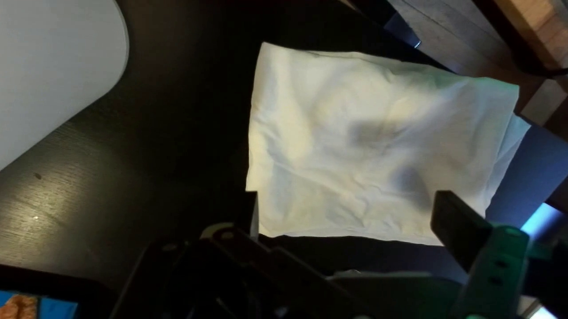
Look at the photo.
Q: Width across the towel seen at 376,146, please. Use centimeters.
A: About 25.5 cm.
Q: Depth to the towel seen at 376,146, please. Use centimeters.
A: About 44.0 cm.
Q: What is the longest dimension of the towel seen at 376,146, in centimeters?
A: About 36.7 cm.
